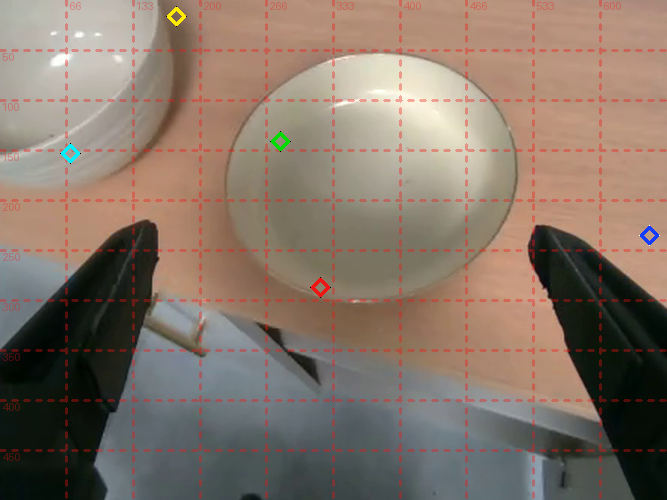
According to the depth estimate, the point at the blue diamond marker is 24.6 cm from the camera.
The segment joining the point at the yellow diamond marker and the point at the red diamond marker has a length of 25.9 cm.
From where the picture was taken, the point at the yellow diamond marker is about 36.7 cm away.
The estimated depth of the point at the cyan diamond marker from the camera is 23.9 cm.
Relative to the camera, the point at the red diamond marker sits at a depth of 24.3 cm.
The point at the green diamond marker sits 29.7 cm from the camera.
